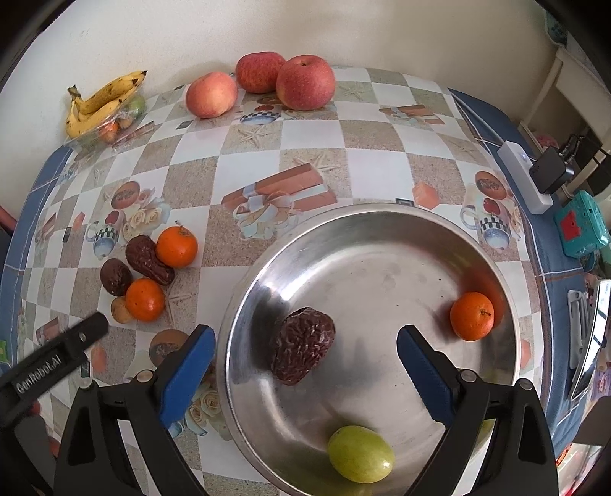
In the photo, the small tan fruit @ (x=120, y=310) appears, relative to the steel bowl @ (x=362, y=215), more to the left.
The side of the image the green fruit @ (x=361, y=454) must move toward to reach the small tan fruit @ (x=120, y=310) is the left.
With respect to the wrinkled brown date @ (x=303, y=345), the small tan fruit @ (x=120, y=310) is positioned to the left in the frame.
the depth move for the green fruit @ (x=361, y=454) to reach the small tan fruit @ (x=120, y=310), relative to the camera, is farther
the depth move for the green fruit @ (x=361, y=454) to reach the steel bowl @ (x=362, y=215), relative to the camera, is farther
